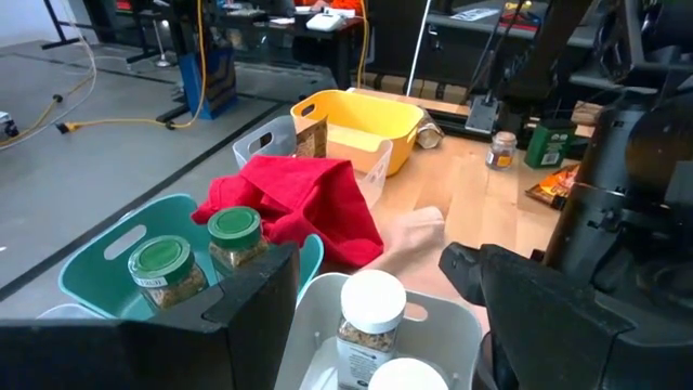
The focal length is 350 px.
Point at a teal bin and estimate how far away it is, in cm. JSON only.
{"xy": [108, 255], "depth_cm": 35.4}
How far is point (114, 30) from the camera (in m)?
4.41
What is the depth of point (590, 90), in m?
0.89
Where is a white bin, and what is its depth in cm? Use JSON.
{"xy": [455, 324], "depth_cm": 28.1}
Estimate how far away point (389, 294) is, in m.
0.25
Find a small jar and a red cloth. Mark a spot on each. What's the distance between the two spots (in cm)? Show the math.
Small jar: pixel (500, 151), depth ≈ 61.0 cm
Red cloth: pixel (303, 206), depth ≈ 35.0 cm
Offset in the image plane ≈ 32.3 cm
Depth offset = 61.0 - 35.0 = 26.0 cm
Straight-line distance = sqrt(offset in the image plane^2 + depth offset^2) = sqrt(32.3^2 + 26.0^2) = 41.5 cm
